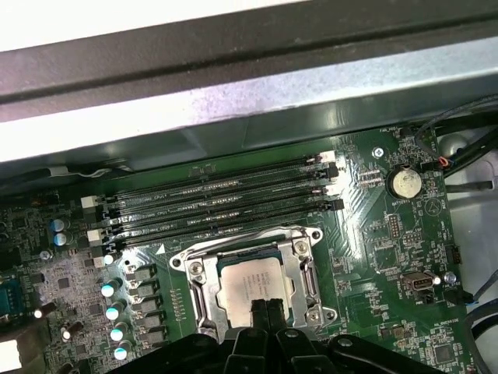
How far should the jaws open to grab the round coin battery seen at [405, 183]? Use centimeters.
2.3 cm.

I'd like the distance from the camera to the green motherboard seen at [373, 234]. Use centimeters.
21.2 cm.

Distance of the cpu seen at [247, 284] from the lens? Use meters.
0.200 m.

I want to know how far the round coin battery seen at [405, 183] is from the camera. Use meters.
0.207 m.

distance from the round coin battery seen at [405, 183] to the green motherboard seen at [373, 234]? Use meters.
0.040 m.

